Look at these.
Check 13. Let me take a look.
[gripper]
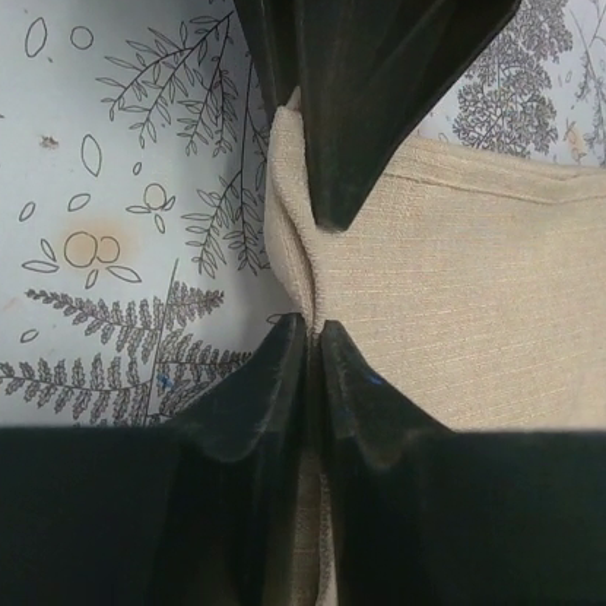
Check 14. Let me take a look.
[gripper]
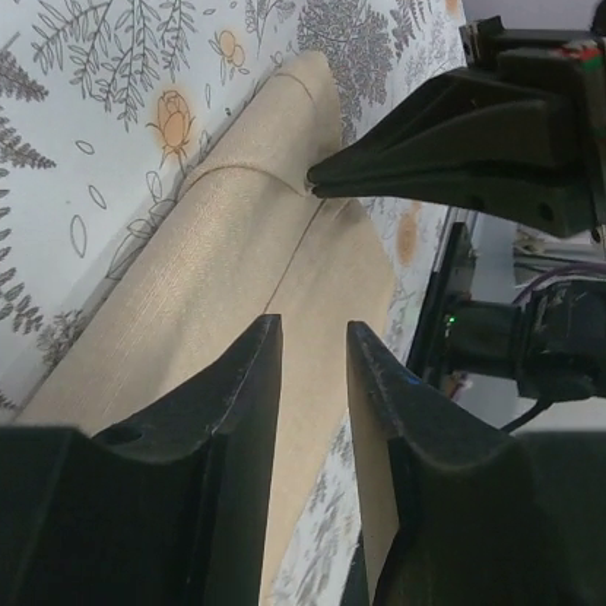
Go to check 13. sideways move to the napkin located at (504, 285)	7 cm right.
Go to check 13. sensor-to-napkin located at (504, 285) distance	22 cm.
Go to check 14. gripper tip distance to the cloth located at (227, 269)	7 cm.
